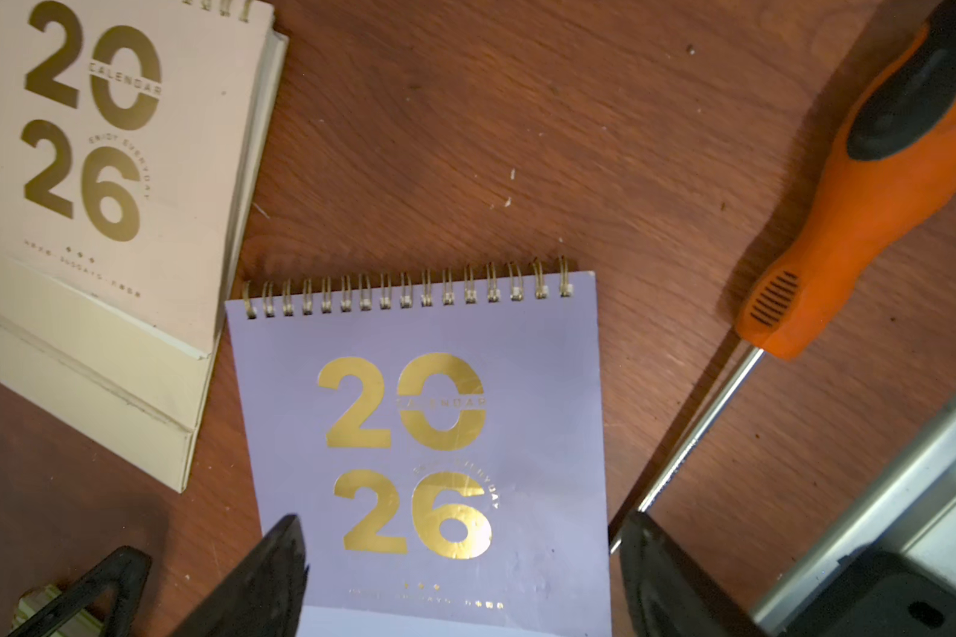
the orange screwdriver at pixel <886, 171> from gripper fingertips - 5.2 inches
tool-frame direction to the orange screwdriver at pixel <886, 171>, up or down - up
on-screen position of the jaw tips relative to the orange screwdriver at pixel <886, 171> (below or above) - below
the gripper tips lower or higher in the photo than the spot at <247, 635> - higher
